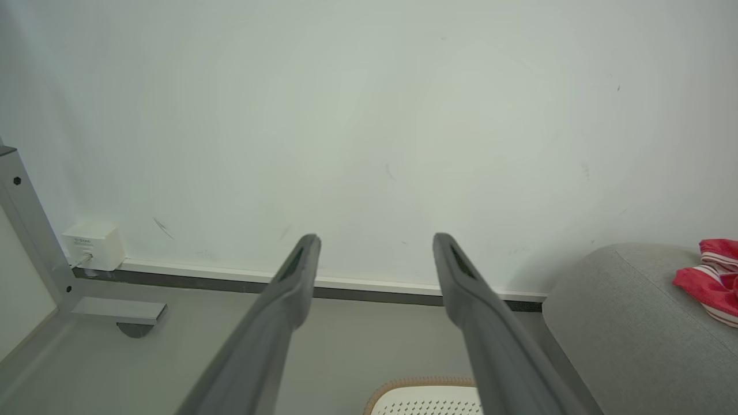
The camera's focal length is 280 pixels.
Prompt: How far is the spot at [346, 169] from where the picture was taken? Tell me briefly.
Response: The depth is 57.2 cm.

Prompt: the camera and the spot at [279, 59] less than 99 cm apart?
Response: yes

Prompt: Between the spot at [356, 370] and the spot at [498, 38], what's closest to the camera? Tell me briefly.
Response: The nearer one is the spot at [498, 38].

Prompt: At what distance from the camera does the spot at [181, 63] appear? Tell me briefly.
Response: About 46.0 cm from the camera.

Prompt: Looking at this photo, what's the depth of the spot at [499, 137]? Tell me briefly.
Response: 55.6 cm from the camera.

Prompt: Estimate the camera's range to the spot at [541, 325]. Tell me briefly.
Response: About 73.1 cm from the camera.

